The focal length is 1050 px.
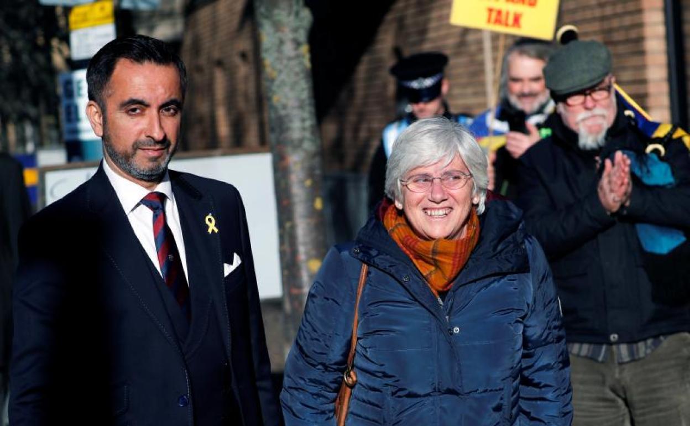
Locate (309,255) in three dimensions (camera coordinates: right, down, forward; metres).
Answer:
(-0.24, 0.29, 7.26)

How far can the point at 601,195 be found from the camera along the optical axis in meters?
4.14

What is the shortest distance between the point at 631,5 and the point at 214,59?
14.6 m

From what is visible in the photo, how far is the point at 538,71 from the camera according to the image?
5684 mm

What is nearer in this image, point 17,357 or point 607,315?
point 17,357

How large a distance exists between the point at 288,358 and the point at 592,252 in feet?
4.86

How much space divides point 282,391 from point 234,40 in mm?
17108

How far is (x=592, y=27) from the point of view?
880cm

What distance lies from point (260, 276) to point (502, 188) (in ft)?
13.5

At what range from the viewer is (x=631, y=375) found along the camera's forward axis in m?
4.23

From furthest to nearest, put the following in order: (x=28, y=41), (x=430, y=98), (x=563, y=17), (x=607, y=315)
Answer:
(x=28, y=41) → (x=563, y=17) → (x=430, y=98) → (x=607, y=315)

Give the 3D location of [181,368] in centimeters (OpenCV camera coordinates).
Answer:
(-47, 45, 301)

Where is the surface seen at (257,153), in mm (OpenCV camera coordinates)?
(-743, -504, 8906)

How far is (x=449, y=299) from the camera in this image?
326 centimetres

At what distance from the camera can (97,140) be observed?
9023mm

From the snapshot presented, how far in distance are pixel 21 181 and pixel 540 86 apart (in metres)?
2.93

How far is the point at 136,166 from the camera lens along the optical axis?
307cm

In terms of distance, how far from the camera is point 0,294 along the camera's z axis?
5.69 metres

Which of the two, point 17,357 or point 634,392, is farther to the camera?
point 634,392

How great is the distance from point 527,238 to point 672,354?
1158 mm

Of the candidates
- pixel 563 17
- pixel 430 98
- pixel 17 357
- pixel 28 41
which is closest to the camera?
pixel 17 357

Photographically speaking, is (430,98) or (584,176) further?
(430,98)

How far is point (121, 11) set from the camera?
1089 centimetres
